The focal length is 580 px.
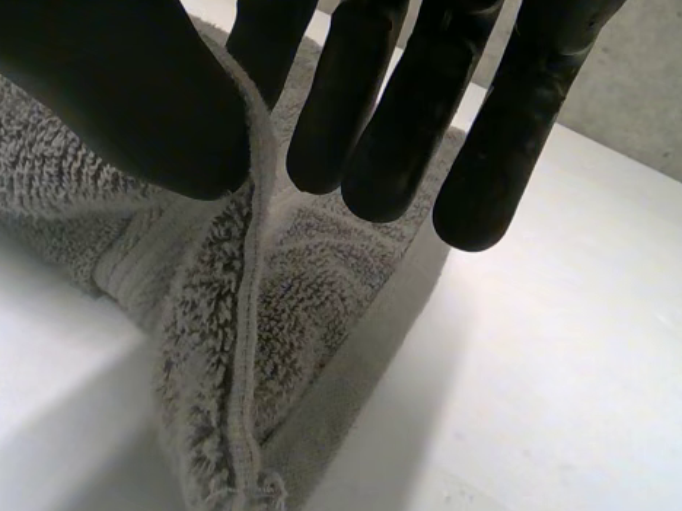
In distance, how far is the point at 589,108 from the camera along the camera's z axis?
2.008 ft

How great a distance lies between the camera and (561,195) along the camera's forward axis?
1.511ft

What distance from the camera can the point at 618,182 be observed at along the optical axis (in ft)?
1.70

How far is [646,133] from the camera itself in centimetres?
60.3

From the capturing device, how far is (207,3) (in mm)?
577

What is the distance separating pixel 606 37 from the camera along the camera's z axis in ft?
1.89

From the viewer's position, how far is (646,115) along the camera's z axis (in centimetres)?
59.5
